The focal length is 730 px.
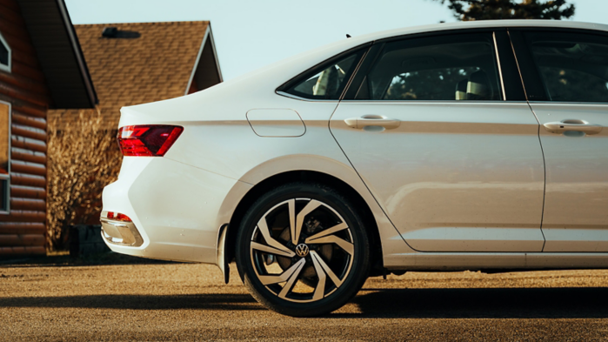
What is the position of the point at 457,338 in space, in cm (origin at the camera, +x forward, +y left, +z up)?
(360, -75, -82)

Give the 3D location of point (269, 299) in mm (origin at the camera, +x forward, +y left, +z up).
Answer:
(4216, 200, -738)

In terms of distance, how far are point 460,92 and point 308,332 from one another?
67.5 inches

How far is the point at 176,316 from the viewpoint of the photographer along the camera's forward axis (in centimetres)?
442

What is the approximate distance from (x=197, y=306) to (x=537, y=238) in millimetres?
2194

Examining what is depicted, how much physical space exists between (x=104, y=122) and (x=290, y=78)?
1699cm

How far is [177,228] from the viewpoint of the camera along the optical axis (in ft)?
14.1

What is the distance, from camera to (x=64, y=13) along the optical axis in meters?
13.4

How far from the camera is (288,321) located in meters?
4.12

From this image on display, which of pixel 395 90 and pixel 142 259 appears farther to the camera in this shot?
pixel 142 259

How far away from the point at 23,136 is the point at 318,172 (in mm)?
10701

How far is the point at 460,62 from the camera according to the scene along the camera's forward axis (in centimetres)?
457

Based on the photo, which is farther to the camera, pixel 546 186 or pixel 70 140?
pixel 70 140

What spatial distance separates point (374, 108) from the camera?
432 cm

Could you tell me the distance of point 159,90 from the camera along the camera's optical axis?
21199 mm

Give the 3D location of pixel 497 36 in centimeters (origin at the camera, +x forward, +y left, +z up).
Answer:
(456, -120, 83)

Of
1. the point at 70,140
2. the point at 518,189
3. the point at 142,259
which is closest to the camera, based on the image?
the point at 518,189

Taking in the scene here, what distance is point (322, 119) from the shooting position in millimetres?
4301

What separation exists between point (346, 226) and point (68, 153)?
46.6 feet

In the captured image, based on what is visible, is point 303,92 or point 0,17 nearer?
point 303,92

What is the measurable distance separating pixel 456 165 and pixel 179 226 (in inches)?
64.8

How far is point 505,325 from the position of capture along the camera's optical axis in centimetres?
394

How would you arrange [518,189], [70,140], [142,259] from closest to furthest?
1. [518,189]
2. [142,259]
3. [70,140]
